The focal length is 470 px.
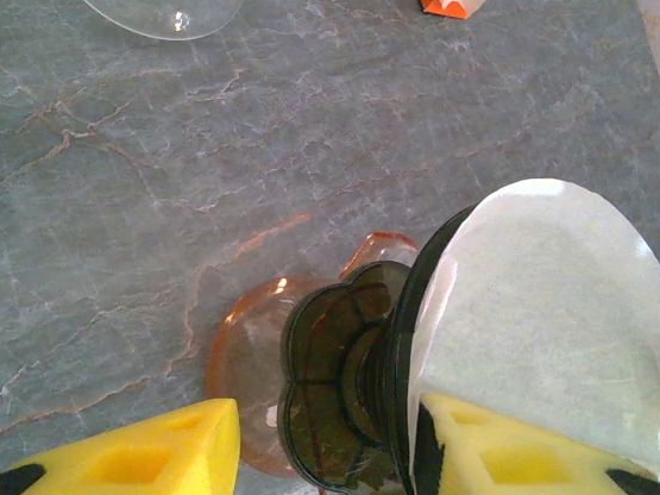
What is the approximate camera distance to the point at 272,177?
0.925ft

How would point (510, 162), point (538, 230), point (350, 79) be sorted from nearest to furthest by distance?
point (538, 230) < point (350, 79) < point (510, 162)

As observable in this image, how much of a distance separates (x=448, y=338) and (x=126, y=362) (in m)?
0.162

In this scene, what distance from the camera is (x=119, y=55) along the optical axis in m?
0.249

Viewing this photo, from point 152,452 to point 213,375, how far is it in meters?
0.177

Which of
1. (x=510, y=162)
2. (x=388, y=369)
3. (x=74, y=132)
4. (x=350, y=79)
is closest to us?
(x=388, y=369)

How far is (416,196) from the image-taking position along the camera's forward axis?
0.338m

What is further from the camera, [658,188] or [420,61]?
[658,188]

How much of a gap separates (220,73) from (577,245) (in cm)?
22.3

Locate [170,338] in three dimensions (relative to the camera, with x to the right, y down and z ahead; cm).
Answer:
(-8.1, 4.6, 23.4)

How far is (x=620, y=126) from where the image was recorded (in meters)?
0.508

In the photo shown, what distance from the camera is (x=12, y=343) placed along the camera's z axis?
0.656 feet

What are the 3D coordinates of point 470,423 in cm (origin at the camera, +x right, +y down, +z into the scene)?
(2.4, 3.0, 7.9)

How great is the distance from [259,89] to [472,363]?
0.721 ft

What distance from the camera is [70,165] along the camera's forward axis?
22.6 cm

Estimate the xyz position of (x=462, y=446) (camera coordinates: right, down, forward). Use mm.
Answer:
(20, 30, 70)

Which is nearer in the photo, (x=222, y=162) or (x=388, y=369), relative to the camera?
(x=388, y=369)

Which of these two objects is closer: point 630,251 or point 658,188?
point 630,251

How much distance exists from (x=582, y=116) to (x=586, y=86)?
43mm

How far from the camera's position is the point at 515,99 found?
16.64 inches

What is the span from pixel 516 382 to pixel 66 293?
19.5cm

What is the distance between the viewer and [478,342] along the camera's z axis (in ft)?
0.446

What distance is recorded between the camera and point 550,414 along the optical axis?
0.459ft
